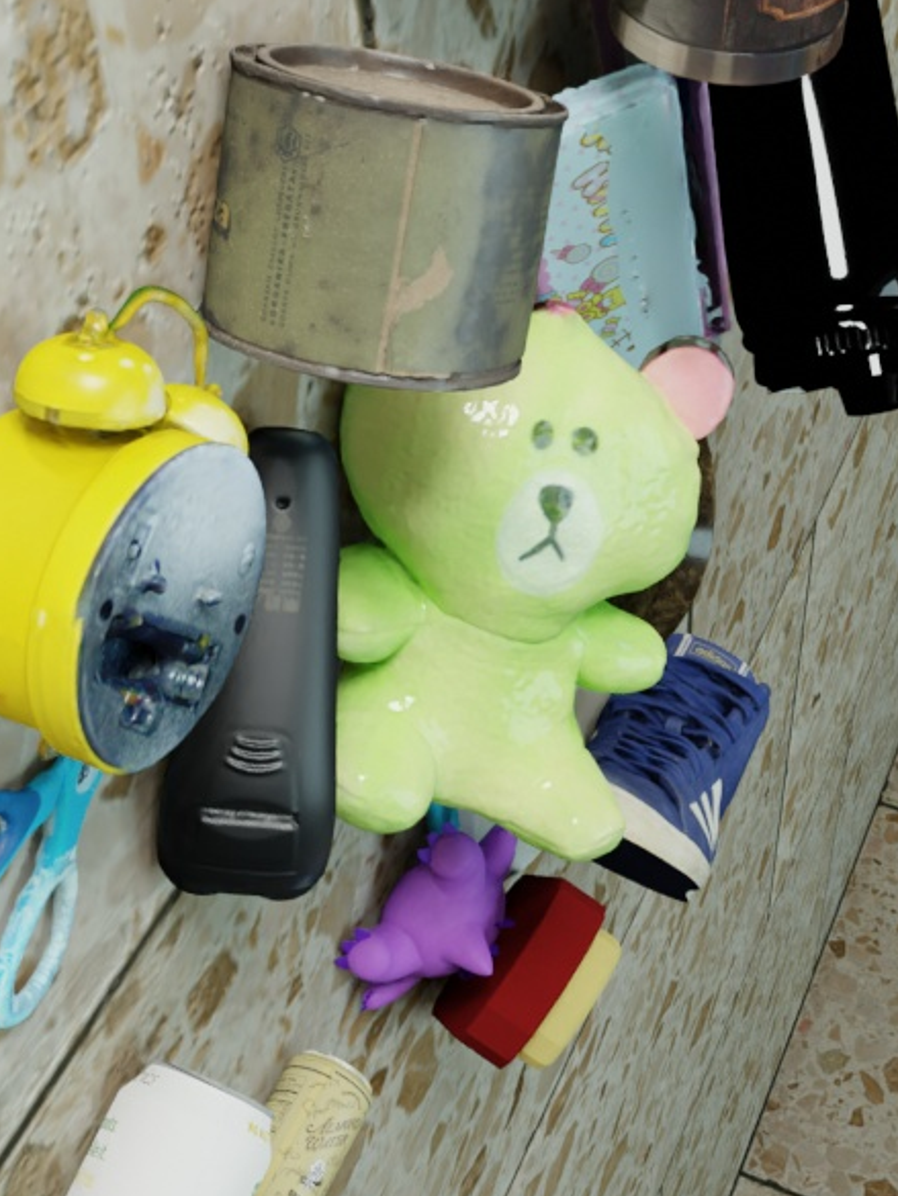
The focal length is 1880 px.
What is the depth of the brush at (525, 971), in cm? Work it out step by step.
Edge pixels: (588, 894), (477, 1054)
Physical size across the line of sight ≈ 9.0 cm
Apparent size = √((588 - 477)² + (1054 - 894)²) = 195 px
Depth = focal length × physical size / apparent size = 1880 × 9.0 / 195 = 86.8 cm
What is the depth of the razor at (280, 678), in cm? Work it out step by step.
Edge pixels: (257, 427), (248, 896)
Physical size across the line of sight ≈ 14.5 cm
Apparent size = √((257 - 248)² + (896 - 427)²) = 469 px
Depth = focal length × physical size / apparent size = 1880 × 14.5 / 469 = 58.1 cm
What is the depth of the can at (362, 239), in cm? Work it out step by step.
Edge pixels: (214, 192), (542, 246)
Physical size across the line of sight ≈ 8.9 cm
Apparent size = √((542 - 214)² + (246 - 192)²) = 332 px
Depth = focal length × physical size / apparent size = 1880 × 8.9 / 332 = 50.4 cm
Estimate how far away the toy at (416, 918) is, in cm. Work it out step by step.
Edge pixels: (510, 833), (365, 1010)
Physical size across the line of sight ≈ 10.0 cm
Apparent size = √((510 - 365)² + (1010 - 833)²) = 229 px
Depth = focal length × physical size / apparent size = 1880 × 10.0 / 229 = 82.1 cm
